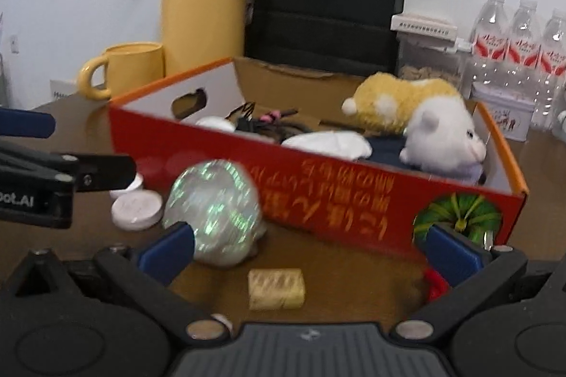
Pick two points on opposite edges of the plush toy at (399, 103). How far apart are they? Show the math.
Real size ≈ 4.9 cm
Opposite edges: (396, 134), (402, 80)
Size in the image = √((402 - 396)² + (134 - 80)²) = 54 px
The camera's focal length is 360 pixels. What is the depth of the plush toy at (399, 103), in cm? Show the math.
Distance from the camera = focal length · real size / size in the image = 360 · 4.9 / 54 = 32.7 cm
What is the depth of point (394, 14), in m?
0.52
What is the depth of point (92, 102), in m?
0.47
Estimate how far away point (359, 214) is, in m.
0.23
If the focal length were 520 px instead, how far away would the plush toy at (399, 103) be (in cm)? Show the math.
Distance from the camera = focal length · real size / size in the image = 520 · 4.9 / 54 = 47.2 cm
